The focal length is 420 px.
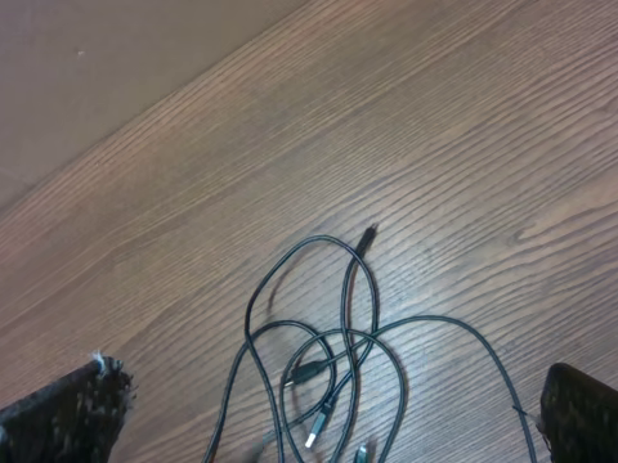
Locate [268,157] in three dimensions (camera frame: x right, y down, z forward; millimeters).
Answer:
(-45, -85, 483)

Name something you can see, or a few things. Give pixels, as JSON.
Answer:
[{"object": "cords", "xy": [318, 346]}]

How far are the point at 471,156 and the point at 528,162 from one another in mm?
53

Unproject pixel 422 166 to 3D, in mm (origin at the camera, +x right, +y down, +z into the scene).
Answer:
(118, -67, 421)

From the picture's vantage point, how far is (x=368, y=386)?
388mm

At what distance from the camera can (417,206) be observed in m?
0.413

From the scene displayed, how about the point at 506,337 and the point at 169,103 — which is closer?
the point at 506,337

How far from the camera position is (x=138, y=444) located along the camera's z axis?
17.69 inches

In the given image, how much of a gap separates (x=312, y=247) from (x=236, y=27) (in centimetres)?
28.9

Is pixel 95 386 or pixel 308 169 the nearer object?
pixel 95 386

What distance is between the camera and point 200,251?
48.2 centimetres

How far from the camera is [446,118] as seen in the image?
425 millimetres

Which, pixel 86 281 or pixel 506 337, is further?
pixel 86 281

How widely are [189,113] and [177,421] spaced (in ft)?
1.169

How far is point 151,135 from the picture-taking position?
21.49 inches

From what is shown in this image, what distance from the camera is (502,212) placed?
38.5 centimetres

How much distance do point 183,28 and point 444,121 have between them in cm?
31.3

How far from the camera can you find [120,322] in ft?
1.619
